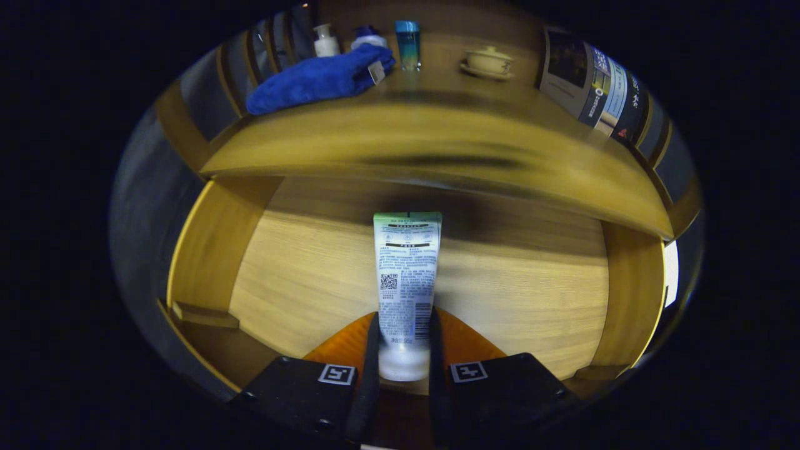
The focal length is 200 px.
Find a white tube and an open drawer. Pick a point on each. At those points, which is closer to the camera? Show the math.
White tube: pixel (406, 281), depth ≈ 12.0 cm
Open drawer: pixel (300, 281), depth ≈ 22.2 cm
Comparison: 12.0 < 22.2
Answer: white tube
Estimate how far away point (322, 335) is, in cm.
19.0
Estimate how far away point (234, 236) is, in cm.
22.1
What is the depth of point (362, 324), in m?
0.12
